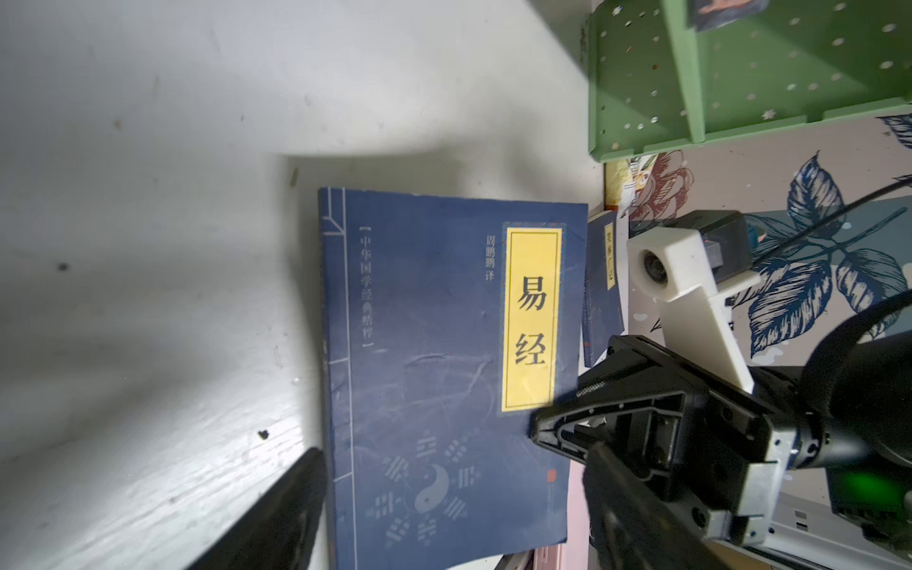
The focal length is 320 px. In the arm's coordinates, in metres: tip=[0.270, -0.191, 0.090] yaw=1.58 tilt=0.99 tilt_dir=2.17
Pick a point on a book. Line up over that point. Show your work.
Book: at (454, 278)
Going straight down, the gripper lands at: (331, 412)
Gap right in the picture ≈ 0.043 m
Gap up in the picture ≈ 0.052 m
Picture right, in the arm's axes = (cos(yaw), sin(yaw)) = (cos(1.58), sin(1.58)) = (-0.009, 1.000)
Picture up, in the arm's axes = (-sin(yaw), cos(yaw)) = (-1.000, -0.009)
Move = gap right × picture right + gap up × picture up = 0.043 × (-0.009, 1.000) + 0.052 × (-1.000, -0.009) = (-0.052, 0.043) m
Goal = tip + move = (0.270, -0.191) + (-0.052, 0.043) = (0.218, -0.148) m
Length of the move = √((-0.052)² + 0.043²) = 0.067 m
Already lined up (within 0.02 m)? 0.067 ≥ 0.02, so no
